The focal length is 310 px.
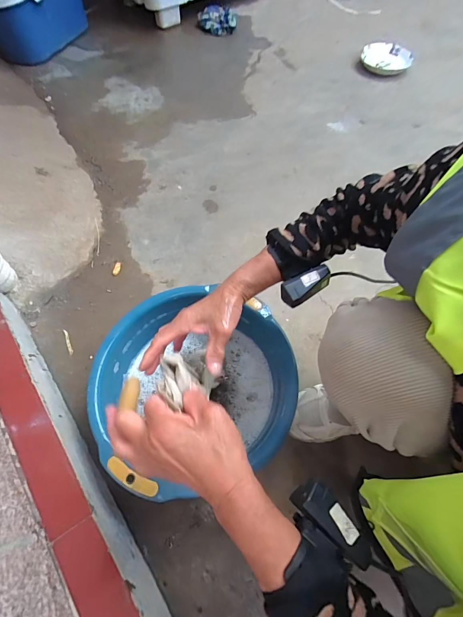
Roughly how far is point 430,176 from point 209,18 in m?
1.537

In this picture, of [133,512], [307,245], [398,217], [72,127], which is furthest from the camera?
[72,127]

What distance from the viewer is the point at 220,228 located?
2.722 feet

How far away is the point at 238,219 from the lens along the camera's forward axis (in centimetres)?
84.5

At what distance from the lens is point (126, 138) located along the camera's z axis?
101.9cm

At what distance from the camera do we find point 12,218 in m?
0.761

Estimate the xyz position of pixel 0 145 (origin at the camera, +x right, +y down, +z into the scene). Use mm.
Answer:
(-655, -462, 891)

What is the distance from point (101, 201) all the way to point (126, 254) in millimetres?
202

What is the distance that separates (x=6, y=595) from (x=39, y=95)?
4.764ft

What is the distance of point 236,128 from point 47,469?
103.9 cm

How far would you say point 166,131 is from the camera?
3.430ft

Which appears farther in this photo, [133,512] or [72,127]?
[72,127]

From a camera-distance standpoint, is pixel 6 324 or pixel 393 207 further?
pixel 6 324

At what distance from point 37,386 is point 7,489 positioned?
174 millimetres

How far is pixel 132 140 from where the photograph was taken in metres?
1.014

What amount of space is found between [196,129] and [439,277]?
1.019m

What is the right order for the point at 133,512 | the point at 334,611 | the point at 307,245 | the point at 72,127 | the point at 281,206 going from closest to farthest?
the point at 334,611, the point at 307,245, the point at 133,512, the point at 281,206, the point at 72,127

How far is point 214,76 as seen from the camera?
4.049 feet

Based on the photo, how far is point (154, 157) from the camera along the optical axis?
0.969 meters

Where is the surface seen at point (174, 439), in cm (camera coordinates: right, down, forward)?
(-4.7, 10.7, 25.6)

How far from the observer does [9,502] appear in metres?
0.392

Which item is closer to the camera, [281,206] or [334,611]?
[334,611]

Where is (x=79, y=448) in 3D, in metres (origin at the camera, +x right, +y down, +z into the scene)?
(-0.256, 0.236, 0.530)
